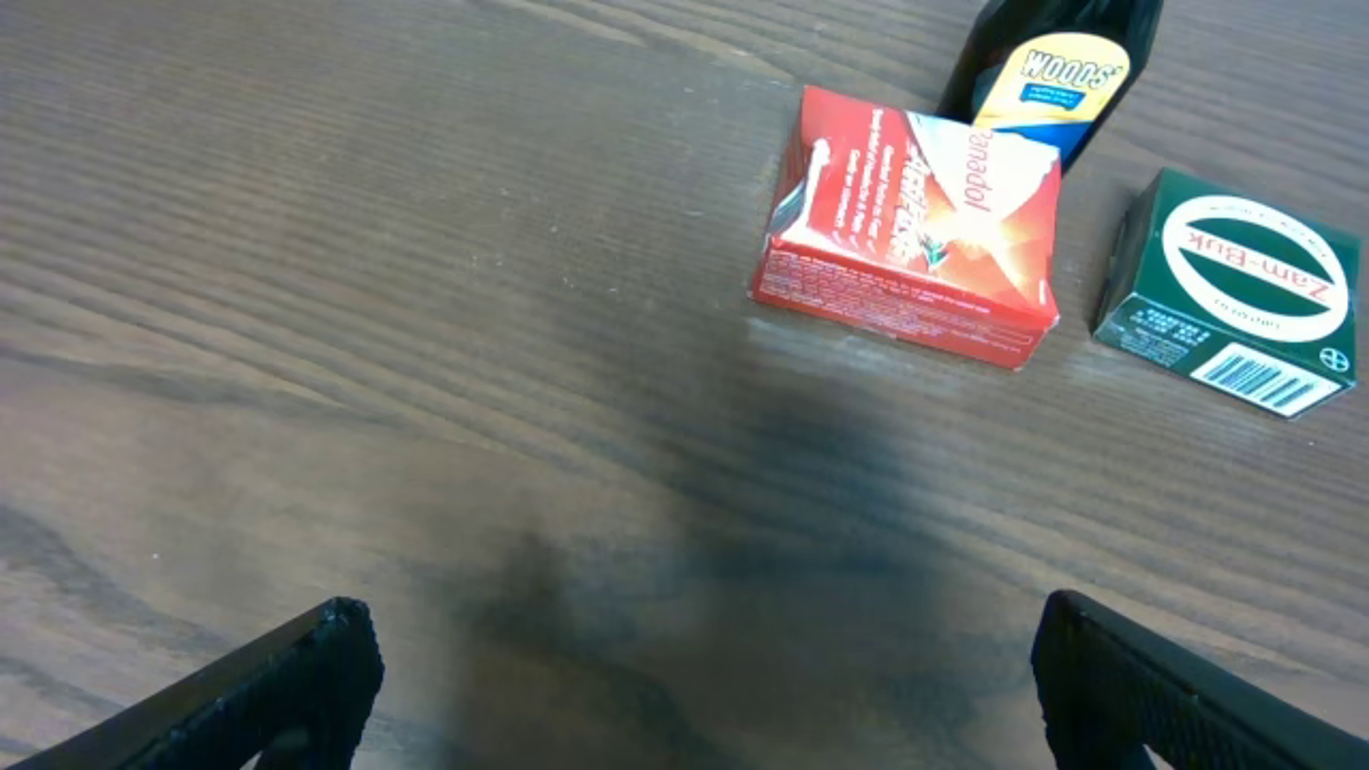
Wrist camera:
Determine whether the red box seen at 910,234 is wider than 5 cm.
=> Yes.
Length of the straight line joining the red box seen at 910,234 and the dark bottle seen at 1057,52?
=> 7.0 cm.
